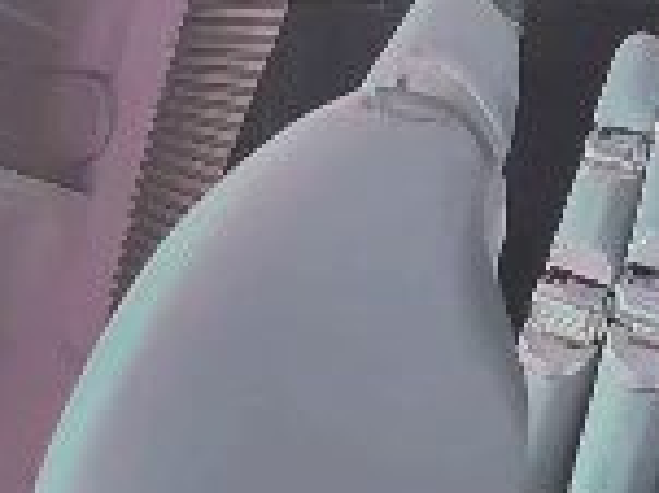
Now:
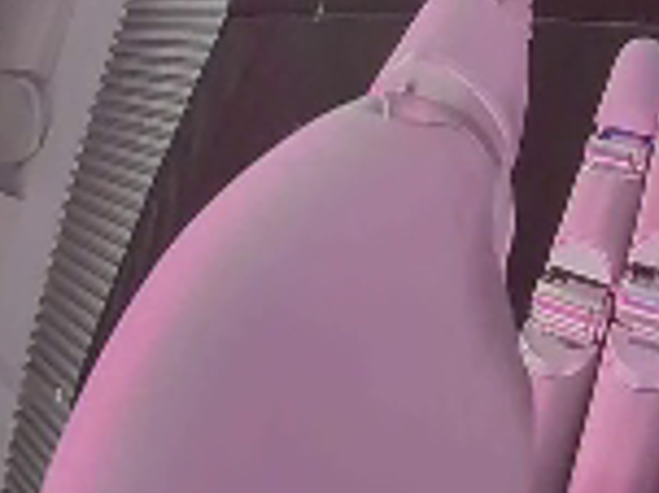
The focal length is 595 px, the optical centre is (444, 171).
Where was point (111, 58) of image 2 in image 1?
[174, 53]
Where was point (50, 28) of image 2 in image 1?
[111, 26]
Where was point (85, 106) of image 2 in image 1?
[149, 102]
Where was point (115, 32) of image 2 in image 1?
[177, 27]
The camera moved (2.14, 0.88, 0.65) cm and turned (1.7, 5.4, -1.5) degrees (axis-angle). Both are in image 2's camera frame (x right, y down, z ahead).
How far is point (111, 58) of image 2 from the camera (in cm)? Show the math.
In image 1: (174, 53)
Lens distortion: too large to triangulate
Estimated depth ≈ 148.2 cm
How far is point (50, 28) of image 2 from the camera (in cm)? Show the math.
In image 1: (111, 26)
Lens distortion: too large to triangulate
Estimated depth ≈ 150.9 cm
